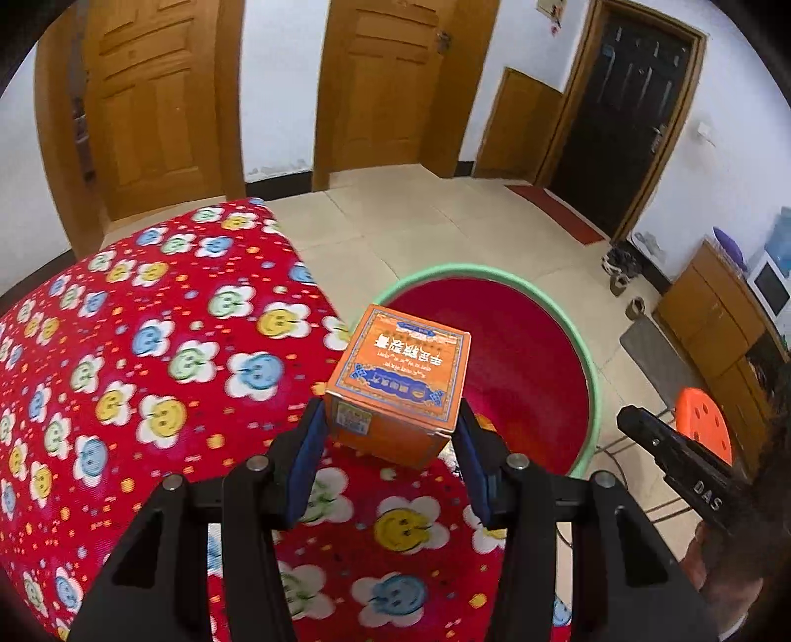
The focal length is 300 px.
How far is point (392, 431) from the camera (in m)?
0.10
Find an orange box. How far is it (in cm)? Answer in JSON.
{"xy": [394, 388], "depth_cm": 9.8}
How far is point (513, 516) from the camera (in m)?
0.06
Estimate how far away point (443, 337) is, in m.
0.12
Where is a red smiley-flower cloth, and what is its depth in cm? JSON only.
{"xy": [185, 344], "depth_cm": 18.2}
